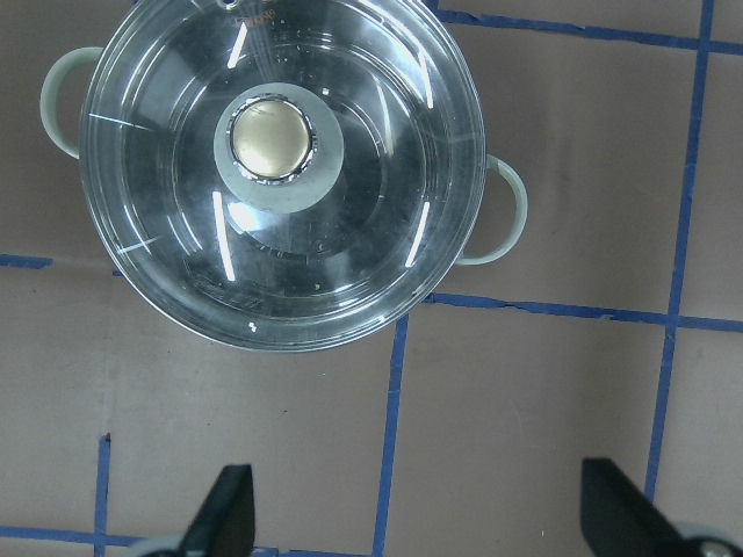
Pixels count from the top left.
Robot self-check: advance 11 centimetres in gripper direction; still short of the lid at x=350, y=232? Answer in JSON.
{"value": true}

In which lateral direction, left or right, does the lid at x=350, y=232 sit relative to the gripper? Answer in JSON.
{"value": "left"}

